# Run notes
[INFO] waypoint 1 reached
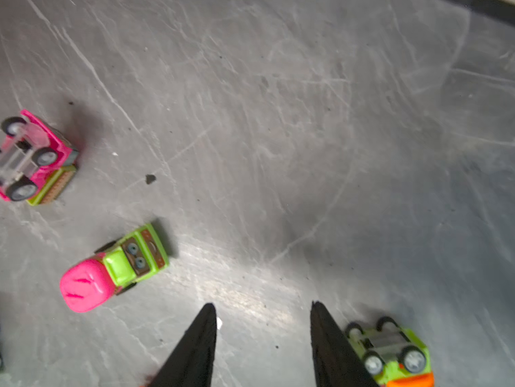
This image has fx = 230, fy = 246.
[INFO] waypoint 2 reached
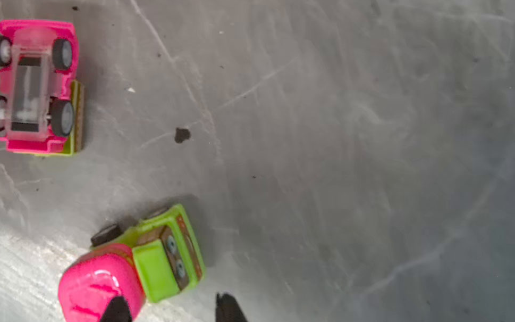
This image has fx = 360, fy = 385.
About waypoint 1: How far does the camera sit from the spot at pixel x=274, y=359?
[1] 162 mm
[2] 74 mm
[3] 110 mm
[1] 162 mm

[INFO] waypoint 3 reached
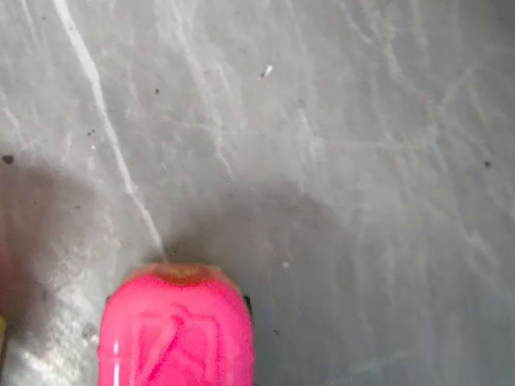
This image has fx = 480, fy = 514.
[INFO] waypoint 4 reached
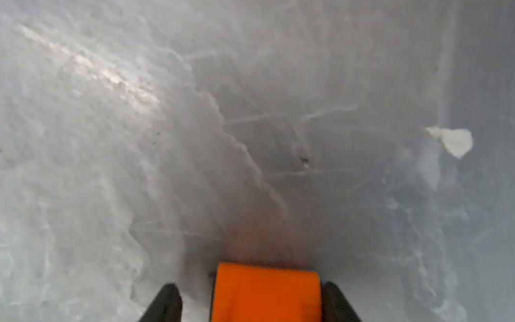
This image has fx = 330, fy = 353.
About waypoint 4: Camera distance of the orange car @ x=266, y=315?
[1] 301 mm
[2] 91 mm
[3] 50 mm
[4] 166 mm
[2] 91 mm

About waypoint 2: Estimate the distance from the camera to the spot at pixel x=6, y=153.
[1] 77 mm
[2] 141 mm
[2] 141 mm

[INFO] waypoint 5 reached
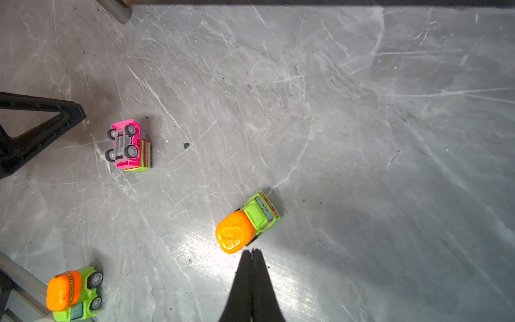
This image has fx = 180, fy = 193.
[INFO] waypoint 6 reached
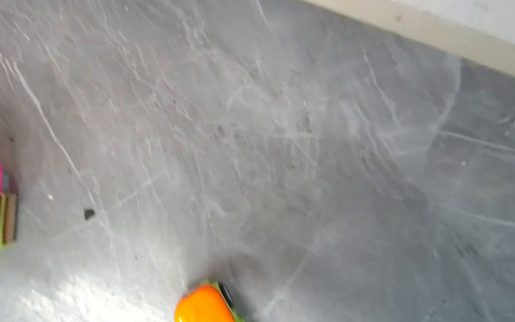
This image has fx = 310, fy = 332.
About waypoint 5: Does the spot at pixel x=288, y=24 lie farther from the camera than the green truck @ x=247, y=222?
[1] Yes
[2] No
[1] Yes

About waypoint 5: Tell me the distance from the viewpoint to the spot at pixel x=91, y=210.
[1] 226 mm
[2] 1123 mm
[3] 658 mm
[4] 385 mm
[1] 226 mm

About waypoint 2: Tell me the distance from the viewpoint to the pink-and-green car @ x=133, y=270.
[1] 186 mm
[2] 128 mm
[2] 128 mm

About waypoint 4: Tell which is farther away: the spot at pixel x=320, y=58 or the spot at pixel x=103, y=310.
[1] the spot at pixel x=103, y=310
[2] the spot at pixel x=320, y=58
[1] the spot at pixel x=103, y=310

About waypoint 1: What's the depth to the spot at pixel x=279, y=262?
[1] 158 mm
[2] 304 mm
[1] 158 mm

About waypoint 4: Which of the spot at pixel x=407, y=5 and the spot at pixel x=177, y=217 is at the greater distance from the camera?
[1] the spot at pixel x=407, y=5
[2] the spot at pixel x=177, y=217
[2] the spot at pixel x=177, y=217

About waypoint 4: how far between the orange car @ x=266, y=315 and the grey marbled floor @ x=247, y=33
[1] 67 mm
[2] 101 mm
[1] 67 mm

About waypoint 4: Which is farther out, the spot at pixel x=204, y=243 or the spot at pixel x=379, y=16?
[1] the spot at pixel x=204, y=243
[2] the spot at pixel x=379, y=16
[1] the spot at pixel x=204, y=243

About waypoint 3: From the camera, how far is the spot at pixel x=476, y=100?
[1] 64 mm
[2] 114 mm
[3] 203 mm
[2] 114 mm

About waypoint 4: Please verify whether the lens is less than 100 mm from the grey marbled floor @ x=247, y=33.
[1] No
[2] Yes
[2] Yes

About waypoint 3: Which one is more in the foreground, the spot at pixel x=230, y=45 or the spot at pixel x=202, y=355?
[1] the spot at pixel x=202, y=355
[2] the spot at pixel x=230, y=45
[1] the spot at pixel x=202, y=355

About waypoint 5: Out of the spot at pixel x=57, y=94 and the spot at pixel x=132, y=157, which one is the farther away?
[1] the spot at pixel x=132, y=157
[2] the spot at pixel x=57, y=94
[2] the spot at pixel x=57, y=94

